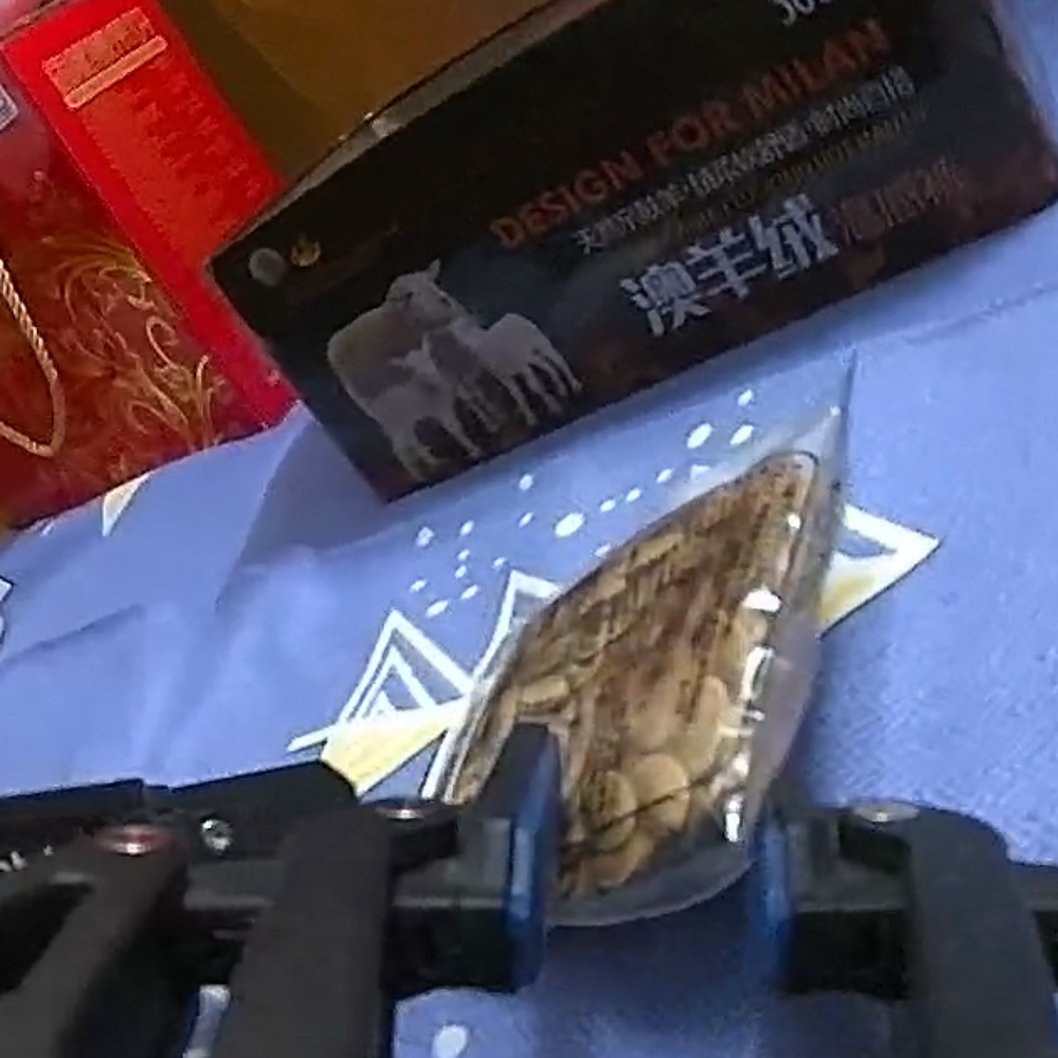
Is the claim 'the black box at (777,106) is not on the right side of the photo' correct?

no

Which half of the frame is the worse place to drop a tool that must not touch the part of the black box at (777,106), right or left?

right

